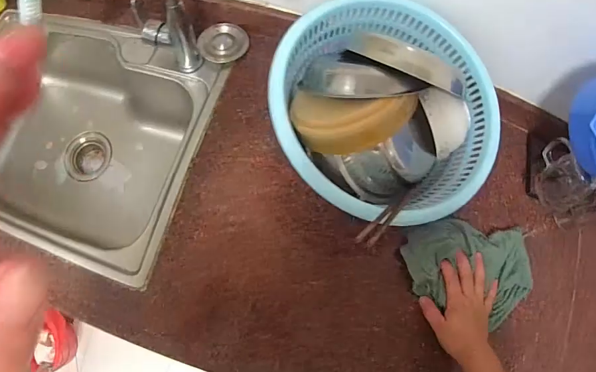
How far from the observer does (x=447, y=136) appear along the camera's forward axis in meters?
0.49

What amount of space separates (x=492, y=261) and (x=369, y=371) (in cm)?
25.2

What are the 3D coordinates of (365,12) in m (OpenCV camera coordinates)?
(0.093, -0.238, 0.520)

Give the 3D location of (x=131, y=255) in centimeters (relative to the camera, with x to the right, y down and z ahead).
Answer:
(-23.6, 9.8, 54.0)

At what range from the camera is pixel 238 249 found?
557 mm

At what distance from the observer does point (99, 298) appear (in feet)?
1.70

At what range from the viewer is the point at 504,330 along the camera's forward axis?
0.56 metres

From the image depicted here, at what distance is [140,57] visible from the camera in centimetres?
63.9

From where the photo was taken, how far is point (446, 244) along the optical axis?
56.3 cm

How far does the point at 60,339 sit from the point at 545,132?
131.2cm

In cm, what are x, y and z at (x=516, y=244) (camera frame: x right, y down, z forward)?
(35.4, 9.0, 58.6)

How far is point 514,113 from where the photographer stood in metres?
0.66

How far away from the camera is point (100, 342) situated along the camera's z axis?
3.717 ft

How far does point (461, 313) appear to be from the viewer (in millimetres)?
508
